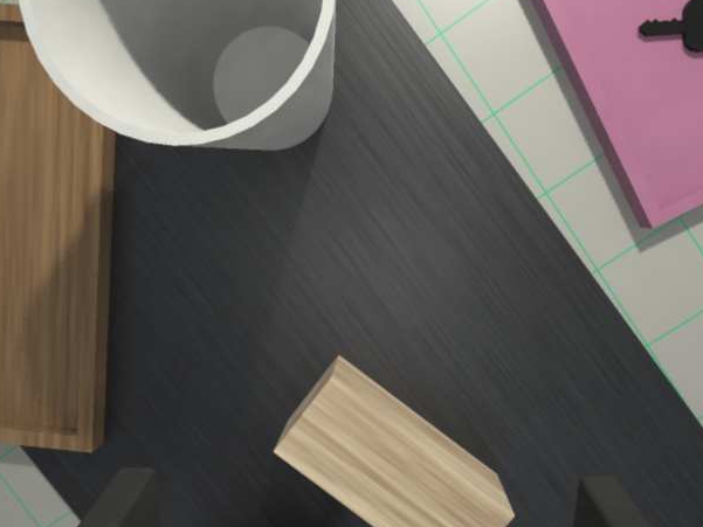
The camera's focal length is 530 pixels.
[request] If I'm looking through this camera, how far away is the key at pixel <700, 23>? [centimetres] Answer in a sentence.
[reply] The key at pixel <700, 23> is at a depth of 22.7 cm.
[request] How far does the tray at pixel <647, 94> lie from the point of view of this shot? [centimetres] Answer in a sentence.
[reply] The tray at pixel <647, 94> is at a depth of 23.5 cm.
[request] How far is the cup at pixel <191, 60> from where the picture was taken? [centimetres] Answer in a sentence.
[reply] The picture puts the cup at pixel <191, 60> at a depth of 22.2 cm.
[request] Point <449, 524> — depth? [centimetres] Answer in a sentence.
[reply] The camera is separated from point <449, 524> by 22.3 cm.
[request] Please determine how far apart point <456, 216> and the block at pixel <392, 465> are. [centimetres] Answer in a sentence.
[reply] distance from point <456, 216> to the block at pixel <392, 465> is roughly 11.5 cm
